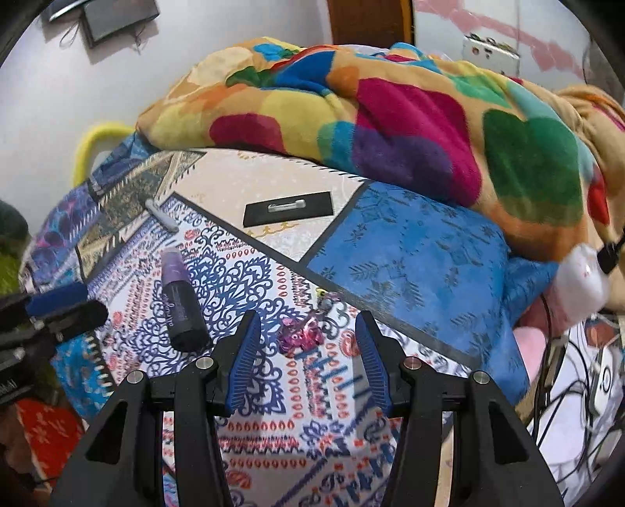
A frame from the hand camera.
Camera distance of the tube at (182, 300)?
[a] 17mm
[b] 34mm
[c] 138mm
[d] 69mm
c
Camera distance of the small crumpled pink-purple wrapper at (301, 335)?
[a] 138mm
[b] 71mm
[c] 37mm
a
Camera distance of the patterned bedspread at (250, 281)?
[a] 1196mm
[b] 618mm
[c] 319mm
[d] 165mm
d
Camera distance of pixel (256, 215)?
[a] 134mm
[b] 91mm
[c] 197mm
c
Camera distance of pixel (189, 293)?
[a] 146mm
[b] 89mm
a
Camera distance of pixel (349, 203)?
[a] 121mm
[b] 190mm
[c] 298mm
b
